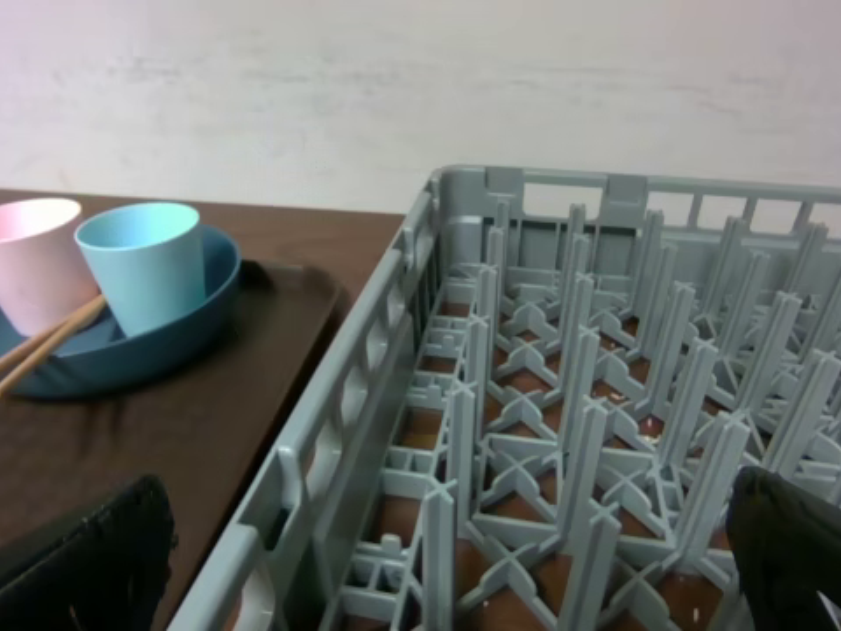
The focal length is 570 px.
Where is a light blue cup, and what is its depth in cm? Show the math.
Pixel: (158, 253)
Opposite edges: (100, 285), (200, 235)
Size in the image = √((200 - 100)² + (285 - 235)²) = 112 px
Physical size ≈ 7.0 cm
Distance from the camera = focal length × physical size / size in the image = 570 × 7.0 / 112 = 35.6 cm
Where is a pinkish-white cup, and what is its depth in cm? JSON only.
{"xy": [14, 239], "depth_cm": 35.6}
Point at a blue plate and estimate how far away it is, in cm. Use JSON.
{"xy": [104, 360], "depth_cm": 33.3}
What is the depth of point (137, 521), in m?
0.085
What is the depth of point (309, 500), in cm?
20.8
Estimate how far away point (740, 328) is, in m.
0.376
